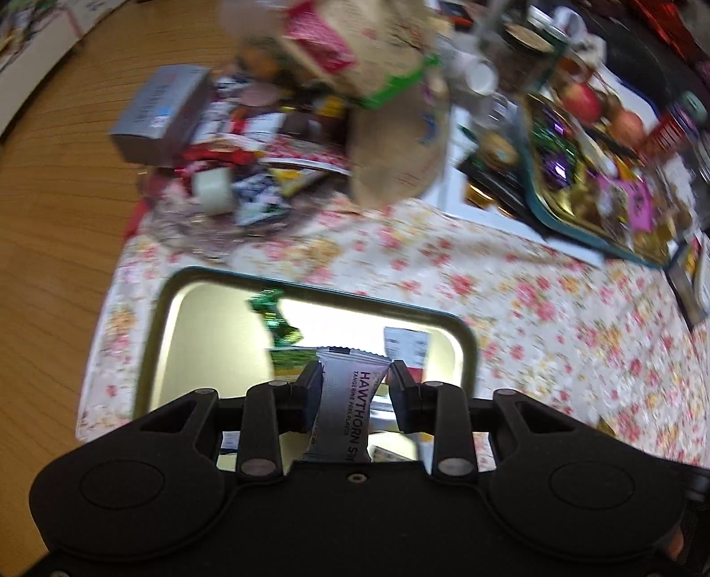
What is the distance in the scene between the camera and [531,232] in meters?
0.337

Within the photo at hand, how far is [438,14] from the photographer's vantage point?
0.387 meters

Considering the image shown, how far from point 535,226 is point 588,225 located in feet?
0.216

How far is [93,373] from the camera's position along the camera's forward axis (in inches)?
10.53

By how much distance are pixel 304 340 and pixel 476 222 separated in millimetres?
215

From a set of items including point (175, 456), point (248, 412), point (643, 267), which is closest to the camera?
point (175, 456)

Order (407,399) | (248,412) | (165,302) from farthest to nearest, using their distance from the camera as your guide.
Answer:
1. (165,302)
2. (407,399)
3. (248,412)

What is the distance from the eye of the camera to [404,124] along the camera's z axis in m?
0.286

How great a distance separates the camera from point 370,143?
11.26 inches

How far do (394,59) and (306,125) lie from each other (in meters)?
0.136

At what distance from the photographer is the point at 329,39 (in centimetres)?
20.7

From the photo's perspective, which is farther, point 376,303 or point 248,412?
point 376,303

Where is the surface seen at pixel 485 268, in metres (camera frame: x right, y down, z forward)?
(0.139, -0.021, 0.338)

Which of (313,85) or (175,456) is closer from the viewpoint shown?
(175,456)

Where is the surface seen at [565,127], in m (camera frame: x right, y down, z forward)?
(0.265, -0.204, 0.325)

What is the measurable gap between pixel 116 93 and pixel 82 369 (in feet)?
3.091

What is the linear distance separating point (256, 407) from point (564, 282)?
37.9 cm

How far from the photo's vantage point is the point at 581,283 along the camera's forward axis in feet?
1.121

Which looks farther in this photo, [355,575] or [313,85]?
[313,85]

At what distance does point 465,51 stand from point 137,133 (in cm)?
49.5

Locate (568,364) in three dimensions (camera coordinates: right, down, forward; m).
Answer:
(0.238, 0.084, 0.311)

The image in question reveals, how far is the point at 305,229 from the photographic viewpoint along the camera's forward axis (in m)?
0.325

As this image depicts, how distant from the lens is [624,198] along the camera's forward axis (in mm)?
304
